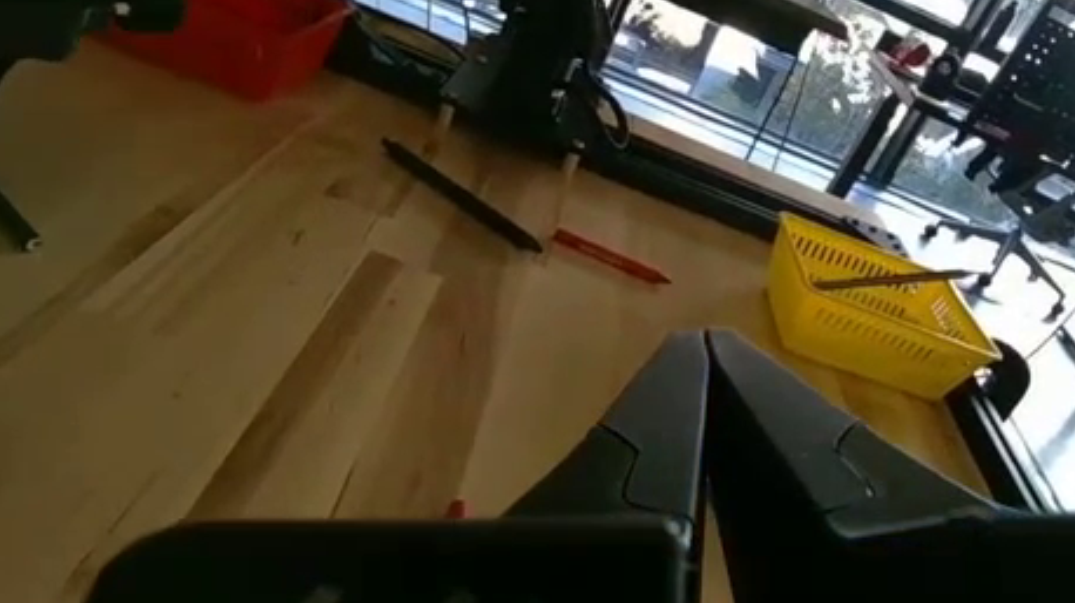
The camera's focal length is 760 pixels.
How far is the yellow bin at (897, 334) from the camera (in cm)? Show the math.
Actual span ≈ 15.9 cm
Edges: (771, 275), (995, 360)
Span in the image = √((995 - 771)² + (360 - 275)²) = 240 px
Distance from the camera = focal length · actual span / span in the image = 760 · 15.9 / 240 = 50.4 cm
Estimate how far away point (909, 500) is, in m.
0.06
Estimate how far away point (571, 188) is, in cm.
59.5
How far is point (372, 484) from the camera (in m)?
0.30
